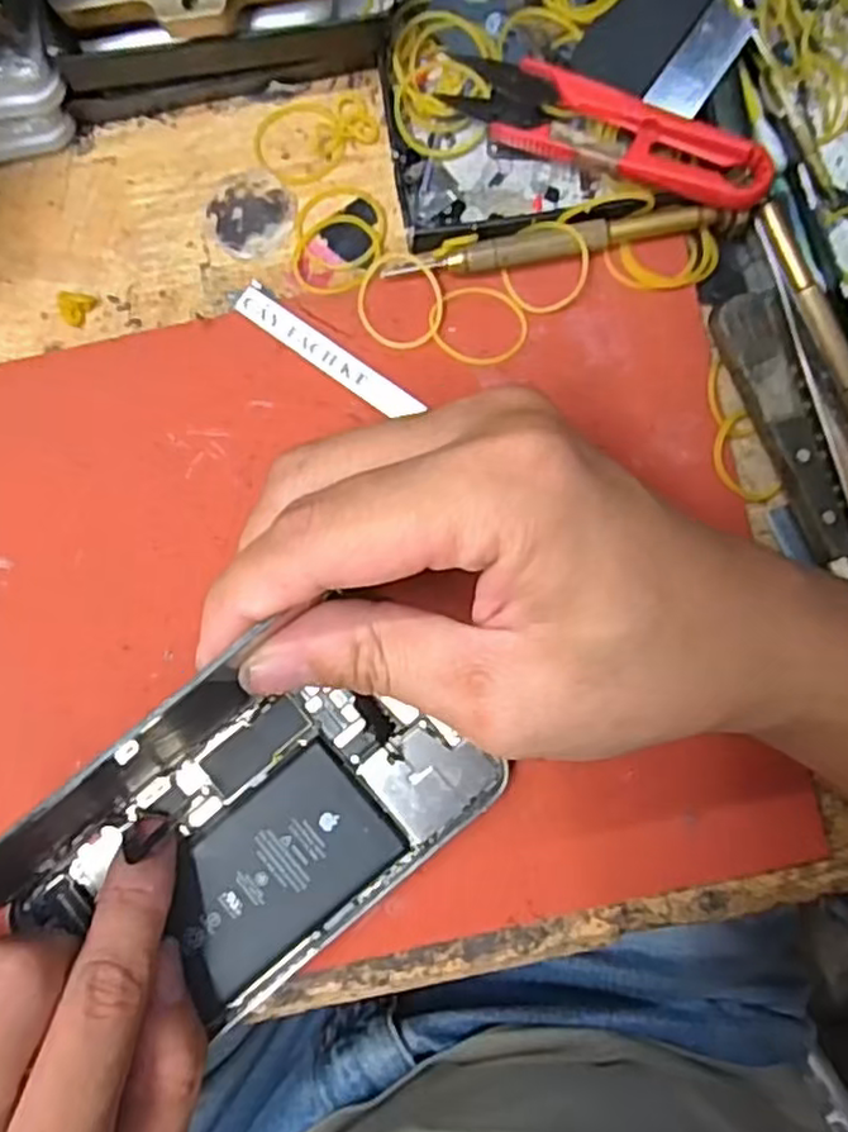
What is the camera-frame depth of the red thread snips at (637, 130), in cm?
23.9
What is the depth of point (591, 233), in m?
0.240
